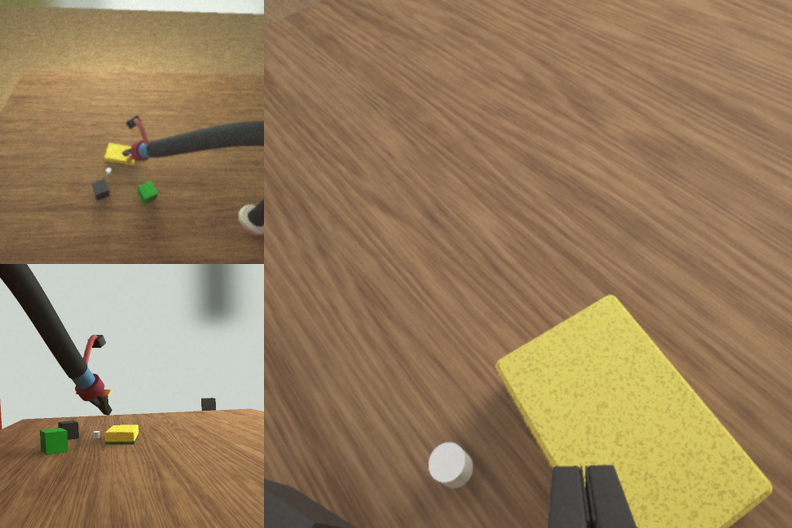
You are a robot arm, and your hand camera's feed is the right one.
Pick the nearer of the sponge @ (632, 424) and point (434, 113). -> The sponge @ (632, 424).
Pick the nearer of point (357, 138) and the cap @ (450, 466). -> The cap @ (450, 466).
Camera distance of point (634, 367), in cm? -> Around 21.9 centimeters.
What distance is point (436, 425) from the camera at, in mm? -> Around 246 millimeters.
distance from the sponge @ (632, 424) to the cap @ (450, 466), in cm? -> Around 8.7 centimeters.
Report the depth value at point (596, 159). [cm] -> Around 34.5 centimeters.
